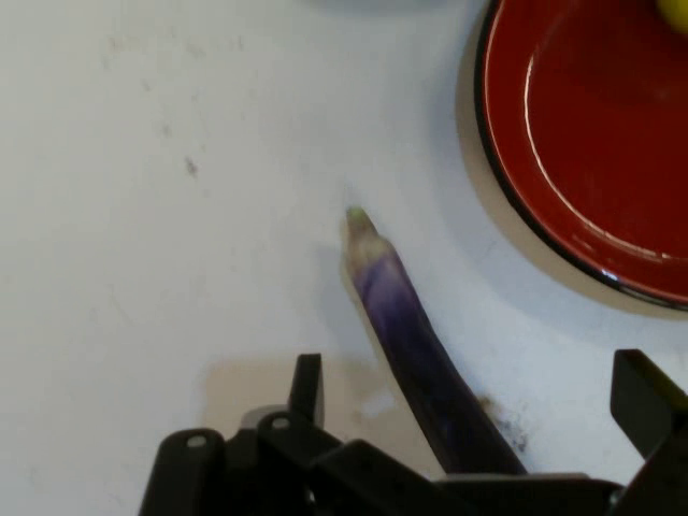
Check which of the spot at pixel (x=55, y=266) and the eggplant seen at (x=413, y=333) is farther from the camera. -> The spot at pixel (x=55, y=266).
Range to the spot at pixel (x=665, y=183)? -> 36.1 centimetres.
Give the depth of the spot at pixel (x=165, y=128) relative to the camera. -> 40.4 centimetres.
What's the range from the camera to the spot at pixel (x=285, y=342)? -> 37.3 centimetres.
Length of the straight line joining the eggplant seen at (x=413, y=333) and the spot at pixel (x=497, y=37)? -> 16.7 centimetres.
Looking at this photo, what's the depth of the spot at pixel (x=38, y=337)? -> 39.0 centimetres.
How far off is the spot at pixel (x=349, y=356) from whoever took this picture? -> 36.8 centimetres.
